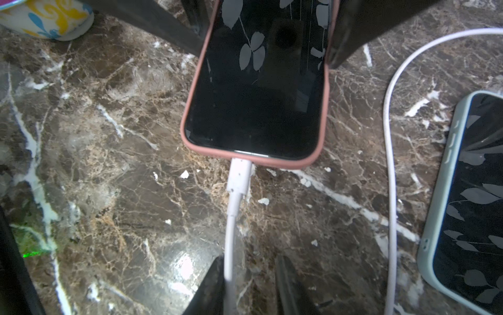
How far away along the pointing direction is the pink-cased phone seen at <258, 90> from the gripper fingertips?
The pink-cased phone seen at <258, 90> is 3.4 centimeters ahead.
